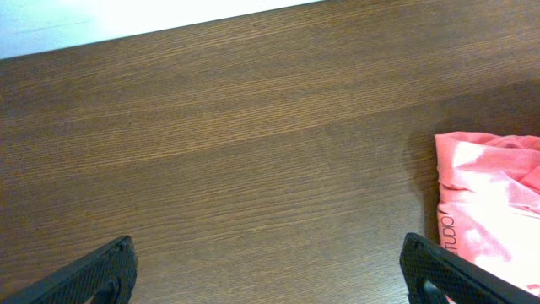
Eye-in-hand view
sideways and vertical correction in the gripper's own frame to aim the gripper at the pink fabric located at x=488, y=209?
It's 21.8 centimeters right and 10.0 centimeters down in the gripper's frame.
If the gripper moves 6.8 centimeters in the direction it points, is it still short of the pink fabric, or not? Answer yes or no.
yes
